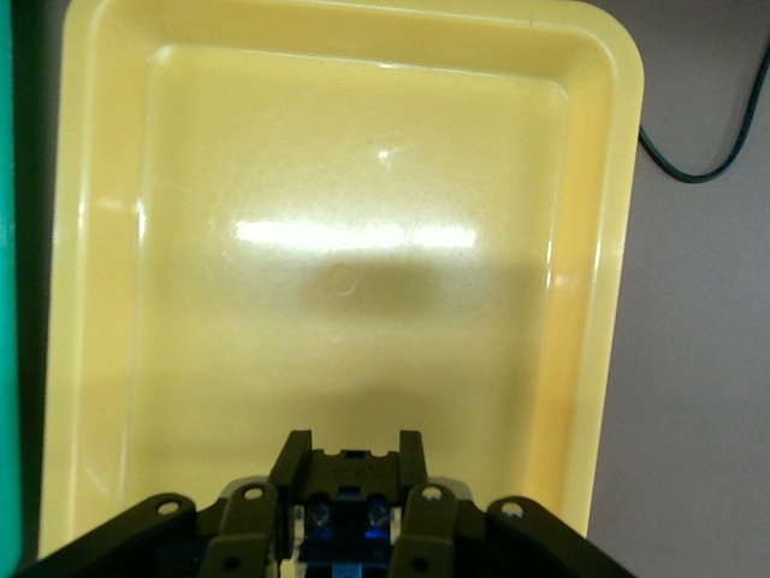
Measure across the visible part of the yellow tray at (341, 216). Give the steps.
Physical size ≈ 26.4 cm
Edges: (53, 276), (619, 276)
Apparent size = 619 − 53 = 566 px
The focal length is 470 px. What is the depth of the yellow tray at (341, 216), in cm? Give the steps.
Depth = focal length × physical size ÷ apparent size = 470 × 26.4 ÷ 566 = 21.9 cm
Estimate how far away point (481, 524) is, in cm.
11.1
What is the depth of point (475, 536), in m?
0.11
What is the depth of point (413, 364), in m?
0.25
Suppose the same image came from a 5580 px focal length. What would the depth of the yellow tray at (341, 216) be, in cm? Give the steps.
Depth = focal length × physical size ÷ apparent size = 5580 × 26.4 ÷ 566 = 260.3 cm
